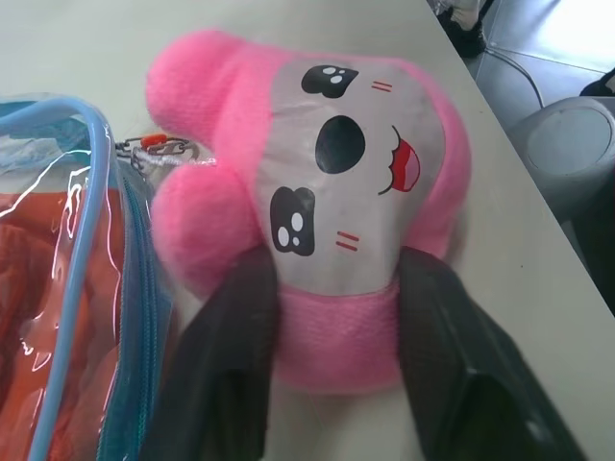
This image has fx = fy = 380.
[request] Which one is deeper in the image, the pink plush toy located at column 317, row 210 or pixel column 515, row 183? Tell me briefly.
[reply] Pixel column 515, row 183 is deeper.
[request] So how far away from us is pixel column 233, row 128 in this picture? Tell me briefly.
[reply] That's 0.103 meters.
[request] Give me the direct distance from the pink plush toy located at column 317, row 210 to pixel column 198, row 123. Tell me briefly.
[reply] It's about 0.051 meters.
[request] Please report the distance between the lens and pixel column 219, row 221. Tell me briefly.
[reply] 0.091 meters or so.
[request] what depth is pixel column 177, row 224 at
Tell me briefly.
[reply] It's 0.089 meters away.
[request] Let me know the depth of pixel column 551, row 235. Tell me briefly.
[reply] About 0.158 meters from the camera.
[request] distance from camera to pixel column 293, row 330? Tell me briefly.
[reply] Pixel column 293, row 330 sits about 0.086 meters away.
